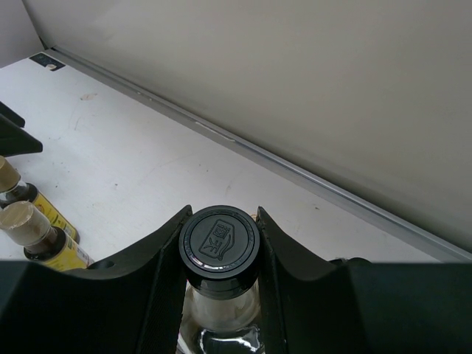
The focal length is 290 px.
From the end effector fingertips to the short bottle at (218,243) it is 1.7 in.
